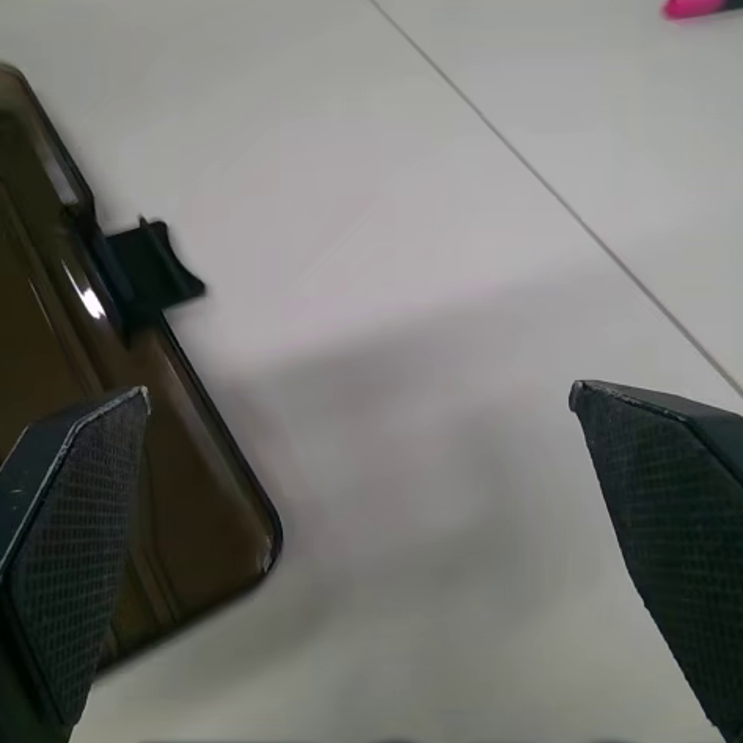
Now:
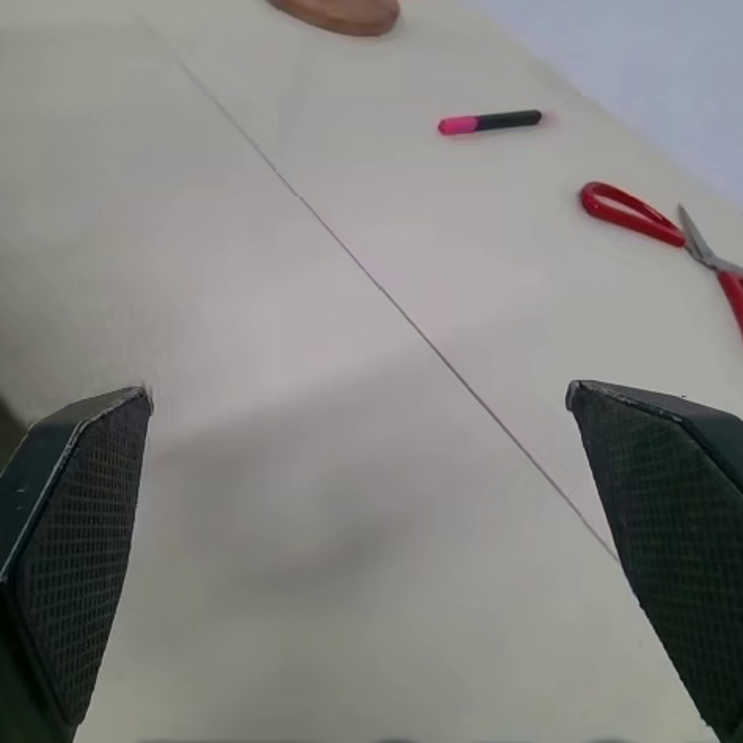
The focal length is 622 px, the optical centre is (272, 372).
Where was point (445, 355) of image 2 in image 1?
[703, 329]
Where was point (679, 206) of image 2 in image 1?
out of view
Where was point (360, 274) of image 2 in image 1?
[569, 208]
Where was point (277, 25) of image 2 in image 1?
out of view
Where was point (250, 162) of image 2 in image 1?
[410, 56]
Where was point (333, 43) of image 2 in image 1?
out of view
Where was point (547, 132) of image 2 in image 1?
out of view
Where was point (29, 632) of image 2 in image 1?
on the gripper
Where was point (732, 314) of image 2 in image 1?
out of view
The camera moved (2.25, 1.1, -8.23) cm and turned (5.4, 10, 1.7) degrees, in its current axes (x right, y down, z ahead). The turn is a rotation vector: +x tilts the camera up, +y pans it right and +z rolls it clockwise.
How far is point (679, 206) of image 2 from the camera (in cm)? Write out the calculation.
Same point in image 1: out of view, so can't triangulate
Depth ~ 49.3 cm
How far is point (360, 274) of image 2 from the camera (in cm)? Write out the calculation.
Same point in image 1: (569, 208)
Lens distortion: small
With the camera's turn undone = (569, 208) rotated by (-5.4, -10, -1.7) degrees = (437, 271)
Disparity in x = 437 - 360 = 77 px
Pixels from centre = 437 - 272 = 165 px
Depth = (focal length * move right - pixels from centre * move ahead) / disparity = (622 * 2.25 - 165 * (-8.23)) / 77 = (1399.5 - (-1357.95)) / 77 = 2757.45 / 77 = 35.8 cm
